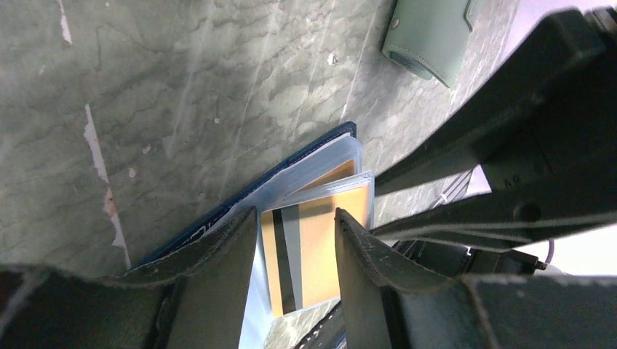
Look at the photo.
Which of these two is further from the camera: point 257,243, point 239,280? Point 257,243 is farther.
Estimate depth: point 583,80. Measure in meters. Approximately 0.114 metres.
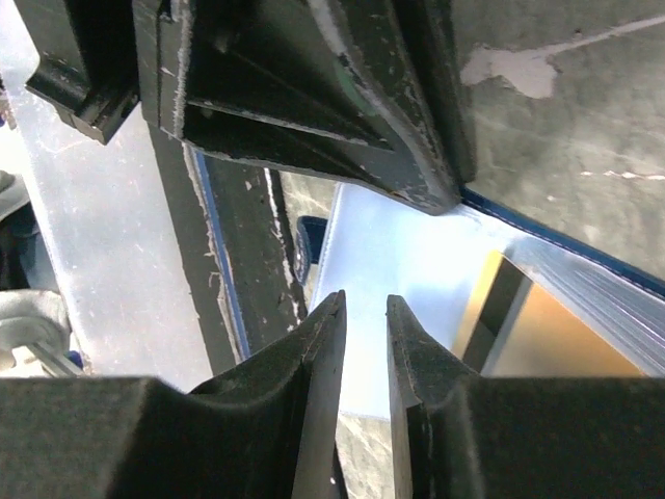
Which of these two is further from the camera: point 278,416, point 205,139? Point 205,139 is farther.
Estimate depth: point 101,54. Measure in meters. Approximately 0.096 metres.
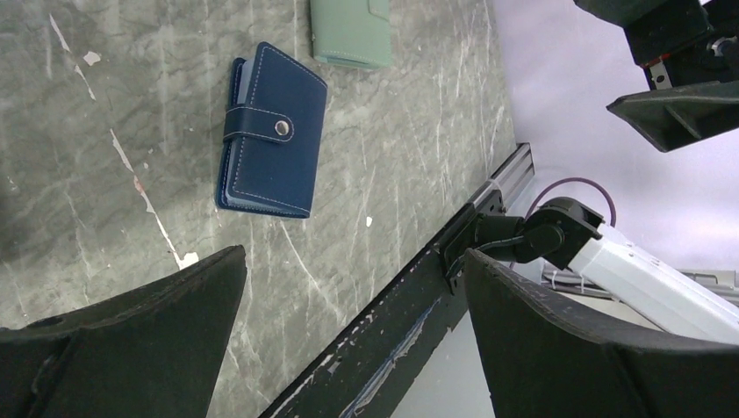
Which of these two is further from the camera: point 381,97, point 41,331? Point 381,97 is farther.
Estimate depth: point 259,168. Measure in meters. Approximately 0.244 metres.
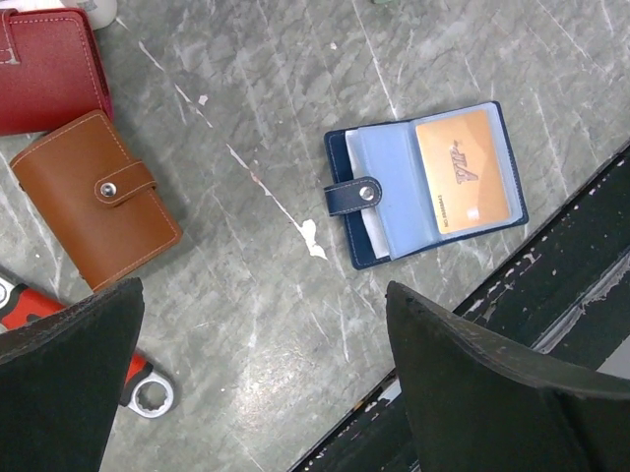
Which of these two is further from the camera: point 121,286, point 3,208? Point 3,208 is farther.
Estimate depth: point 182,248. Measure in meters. Approximately 0.308 metres.
